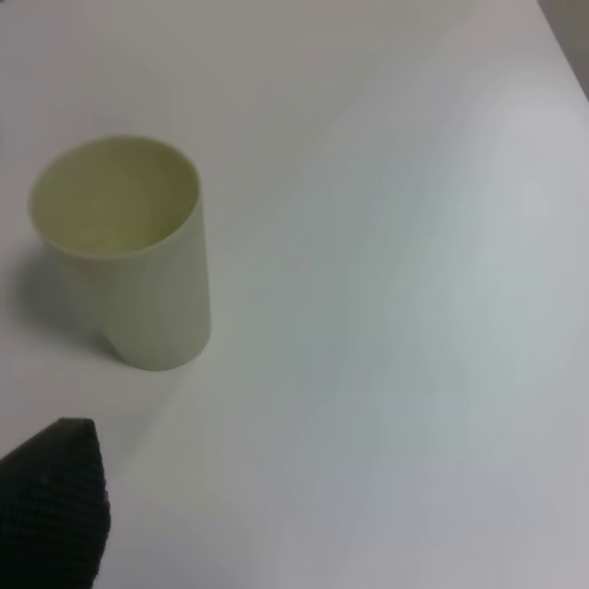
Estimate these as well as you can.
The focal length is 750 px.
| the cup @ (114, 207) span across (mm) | 62 |
